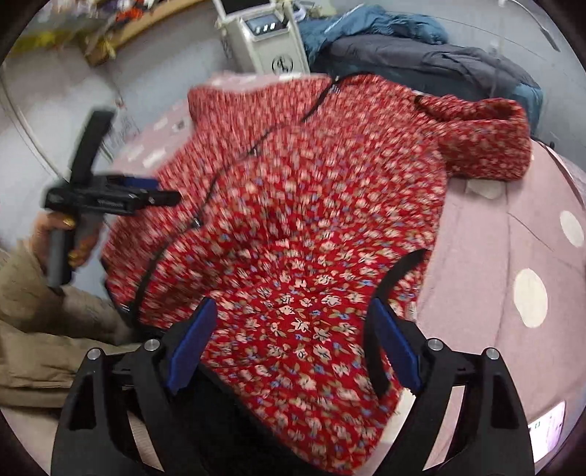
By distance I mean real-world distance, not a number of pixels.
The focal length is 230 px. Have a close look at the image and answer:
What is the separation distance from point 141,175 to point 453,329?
2.316ft

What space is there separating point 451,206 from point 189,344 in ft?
1.035

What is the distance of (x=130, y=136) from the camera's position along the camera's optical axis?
1.111 meters

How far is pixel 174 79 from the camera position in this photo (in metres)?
1.111

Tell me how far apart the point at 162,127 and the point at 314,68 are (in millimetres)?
1030

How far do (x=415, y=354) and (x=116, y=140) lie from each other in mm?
1529

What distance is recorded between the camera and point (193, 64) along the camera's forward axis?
1085 millimetres

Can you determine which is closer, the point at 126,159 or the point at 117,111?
the point at 126,159

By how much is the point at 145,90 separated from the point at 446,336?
6.054 ft

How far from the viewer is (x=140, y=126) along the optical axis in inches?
48.88

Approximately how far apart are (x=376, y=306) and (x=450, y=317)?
145 mm

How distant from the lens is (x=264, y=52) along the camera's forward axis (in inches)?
33.41

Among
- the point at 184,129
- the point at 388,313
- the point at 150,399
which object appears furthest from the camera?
the point at 184,129

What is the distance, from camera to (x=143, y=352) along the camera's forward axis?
64 millimetres

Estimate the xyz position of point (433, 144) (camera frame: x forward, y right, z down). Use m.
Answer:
(0.239, 0.185, -0.123)

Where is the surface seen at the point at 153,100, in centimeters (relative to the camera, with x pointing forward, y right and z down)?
(114.8, -97.9, -96.6)

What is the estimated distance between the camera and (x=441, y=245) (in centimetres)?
22.4

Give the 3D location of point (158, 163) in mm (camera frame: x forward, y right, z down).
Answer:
(502, -354, -198)

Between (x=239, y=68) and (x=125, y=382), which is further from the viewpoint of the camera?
(x=239, y=68)

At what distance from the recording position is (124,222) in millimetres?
224

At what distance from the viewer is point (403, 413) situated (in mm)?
132

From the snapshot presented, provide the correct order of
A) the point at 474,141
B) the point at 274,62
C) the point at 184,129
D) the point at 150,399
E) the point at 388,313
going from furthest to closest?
the point at 274,62, the point at 184,129, the point at 474,141, the point at 388,313, the point at 150,399

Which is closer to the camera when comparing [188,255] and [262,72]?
[188,255]
